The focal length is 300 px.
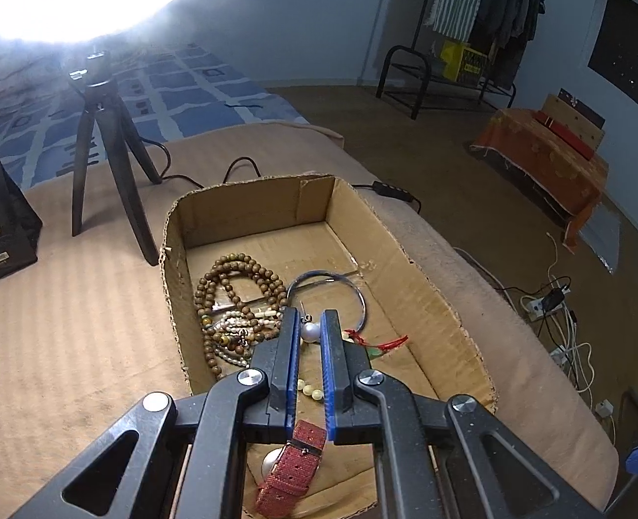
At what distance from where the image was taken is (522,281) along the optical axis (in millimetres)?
825

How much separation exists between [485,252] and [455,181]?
1.357 ft

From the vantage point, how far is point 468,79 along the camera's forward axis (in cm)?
164.9

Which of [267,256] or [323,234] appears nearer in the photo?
[267,256]

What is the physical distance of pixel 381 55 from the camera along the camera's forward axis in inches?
67.90

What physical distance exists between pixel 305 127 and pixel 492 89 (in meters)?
2.666

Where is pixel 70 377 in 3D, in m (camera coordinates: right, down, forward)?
(-0.201, 0.101, 0.173)

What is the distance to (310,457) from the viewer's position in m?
0.132

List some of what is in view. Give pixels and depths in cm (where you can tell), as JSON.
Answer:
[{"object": "cardboard box", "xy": [420, 275], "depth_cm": 23.0}, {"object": "red-strap watch", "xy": [292, 467], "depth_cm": 12.5}, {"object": "small pearl earring", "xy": [309, 332]}, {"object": "black tripod", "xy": [121, 166], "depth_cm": 21.9}, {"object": "tan blanket", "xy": [36, 324]}, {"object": "metal bangle", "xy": [346, 285]}]

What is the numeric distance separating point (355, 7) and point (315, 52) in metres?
0.411

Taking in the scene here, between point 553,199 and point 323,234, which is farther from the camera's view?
point 553,199

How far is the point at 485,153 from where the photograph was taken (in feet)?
4.432

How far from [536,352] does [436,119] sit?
174.2 cm

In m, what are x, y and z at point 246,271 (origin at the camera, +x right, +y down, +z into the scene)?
(-0.065, 0.011, 0.265)

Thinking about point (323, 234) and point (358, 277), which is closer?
point (358, 277)

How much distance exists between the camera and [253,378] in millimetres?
78

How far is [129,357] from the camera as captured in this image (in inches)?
7.93

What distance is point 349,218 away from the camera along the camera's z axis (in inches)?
11.70
